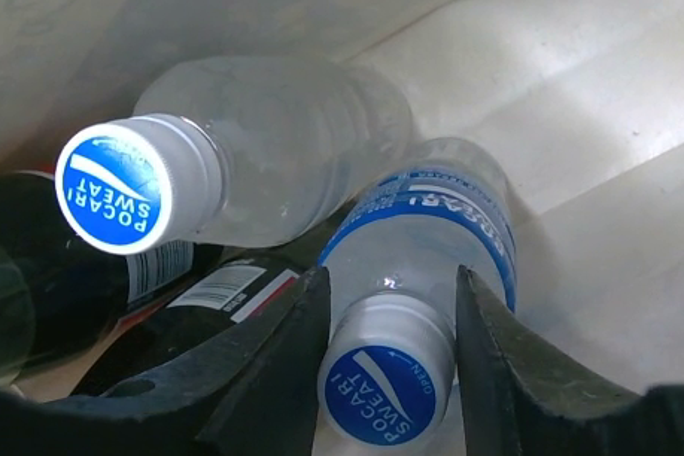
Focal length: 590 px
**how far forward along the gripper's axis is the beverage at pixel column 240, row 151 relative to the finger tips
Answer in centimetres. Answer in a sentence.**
Along the tool axis, the beverage at pixel column 240, row 151 sits beyond the tool tip by 3.0 cm.

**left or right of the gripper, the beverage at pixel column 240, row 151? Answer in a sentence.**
For alignment with the beverage at pixel column 240, row 151, the direction of travel is left.

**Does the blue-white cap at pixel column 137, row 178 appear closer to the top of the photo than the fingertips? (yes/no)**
Yes.

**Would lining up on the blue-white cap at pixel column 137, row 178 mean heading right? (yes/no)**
no

